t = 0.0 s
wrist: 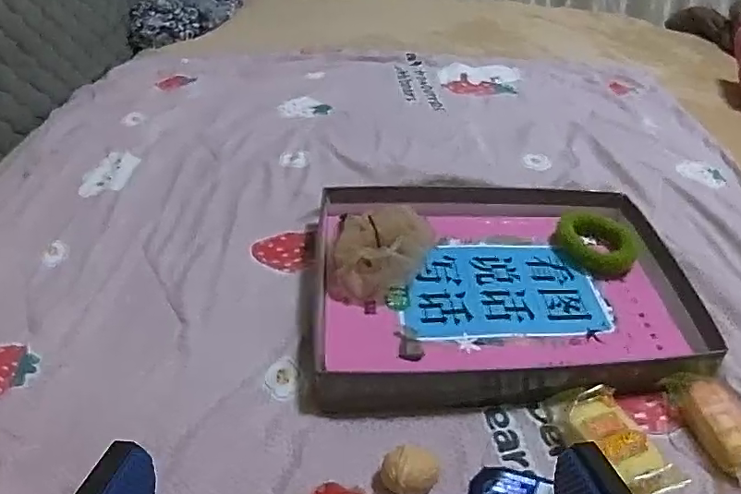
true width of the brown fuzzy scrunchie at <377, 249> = 69 mm.
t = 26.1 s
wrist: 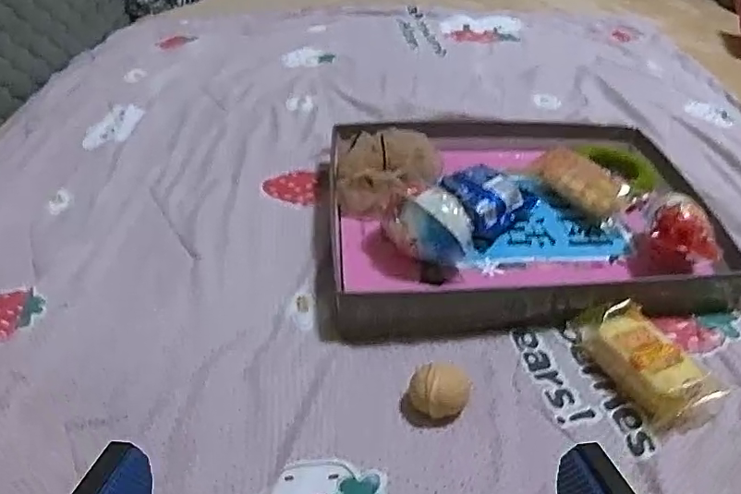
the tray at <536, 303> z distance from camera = 347 mm.
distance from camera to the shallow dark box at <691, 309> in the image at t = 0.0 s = 411 mm.
